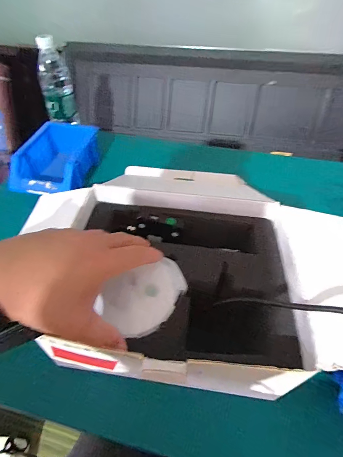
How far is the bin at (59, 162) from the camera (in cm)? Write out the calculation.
Edges: (11, 159), (99, 159)
Actual size ~ 19.3 cm
Size in the image = 99 - 11 = 88 px
Focal length ~ 270 px
Depth = focal length * actual size / size in the image = 270 * 19.3 / 88 = 59.2 cm
